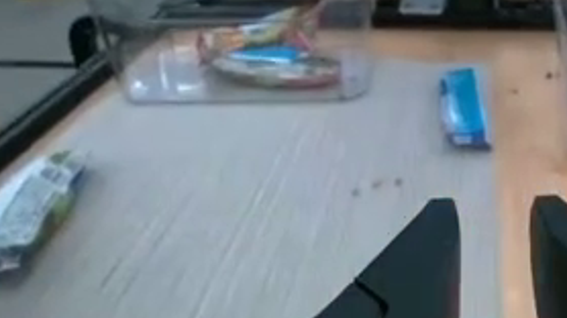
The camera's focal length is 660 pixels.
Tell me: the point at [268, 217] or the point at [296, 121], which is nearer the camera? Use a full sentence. Of the point at [296, 121] and the point at [268, 217], the one nearer the lens is the point at [268, 217].
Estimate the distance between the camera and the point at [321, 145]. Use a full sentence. Seen from the camera, the point at [321, 145] lies at a depth of 54.3 cm.
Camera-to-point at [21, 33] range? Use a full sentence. The range from the camera to the point at [21, 33] is 322.4 cm.
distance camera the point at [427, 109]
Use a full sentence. The point at [427, 109] sits 57.9 cm from the camera.
